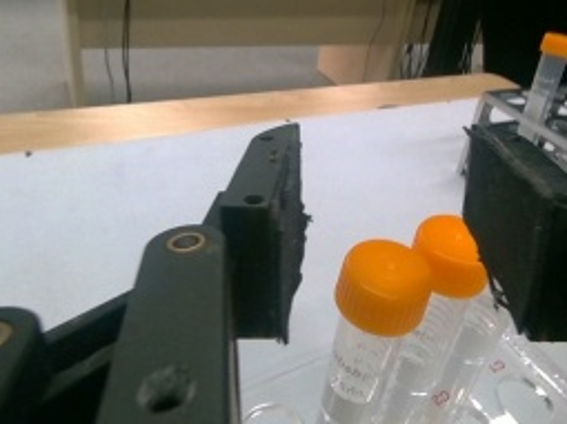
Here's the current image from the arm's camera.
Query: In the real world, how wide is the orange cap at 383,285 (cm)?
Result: 2 centimeters
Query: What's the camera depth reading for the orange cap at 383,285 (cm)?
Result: 10 centimeters
